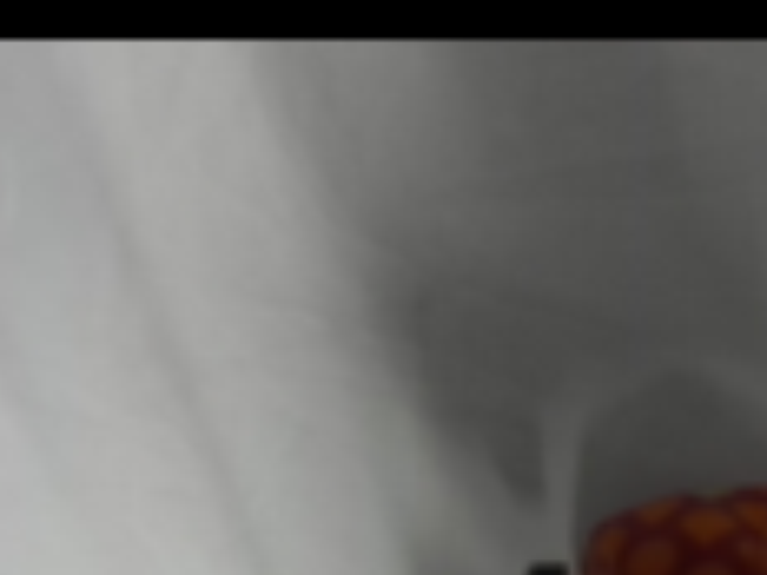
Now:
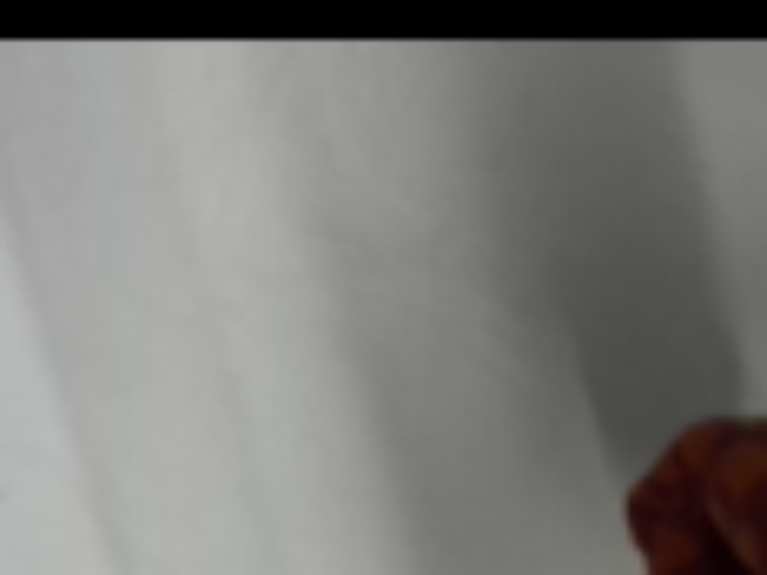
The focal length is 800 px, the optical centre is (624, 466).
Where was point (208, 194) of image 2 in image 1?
[100, 254]
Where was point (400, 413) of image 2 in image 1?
[390, 532]
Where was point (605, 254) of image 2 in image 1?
[658, 313]
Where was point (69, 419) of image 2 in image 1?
out of view
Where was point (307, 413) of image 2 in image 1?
[268, 536]
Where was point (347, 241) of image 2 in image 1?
[298, 310]
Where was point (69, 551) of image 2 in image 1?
out of view
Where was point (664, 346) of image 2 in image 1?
[742, 435]
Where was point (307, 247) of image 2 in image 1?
[245, 321]
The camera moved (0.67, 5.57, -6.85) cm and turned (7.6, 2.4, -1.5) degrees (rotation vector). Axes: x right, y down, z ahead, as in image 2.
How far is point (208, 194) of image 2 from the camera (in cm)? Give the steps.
Match in image 1: (100, 254)
Lens distortion: small
Corrected for the turn = (100, 254) rotated by (-7.6, -2.4, 1.5) degrees = (70, 346)
Disparity in y = 346 - 194 = 152 px
Pixels from centre = 346 - 466 = -120 px
Depth = (focal length * move down - pixels from centre * move ahead) / disparity = (800 * 5.57 - (-120) * (-6.85)) / 152 = (4456 - 822) / 152 = 3634 / 152 = 23.9 cm
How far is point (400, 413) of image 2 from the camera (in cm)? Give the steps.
Match in image 1: (390, 532)
Lens distortion: small
Corrected for the turn = (390, 532) rotated by (-7.6, -2.4, 1.5) degrees = (345, 635)
Disparity in y = 635 - 413 = 222 px
Pixels from centre = 635 - 466 = 169 px
Depth = (focal length * move down - pixels from centre * move ahead) / disparity = (800 * 5.57 - 169 * (-6.85)) / 222 = (4456 - (-1157.65)) / 222 = 5613.65 / 222 = 25.3 cm
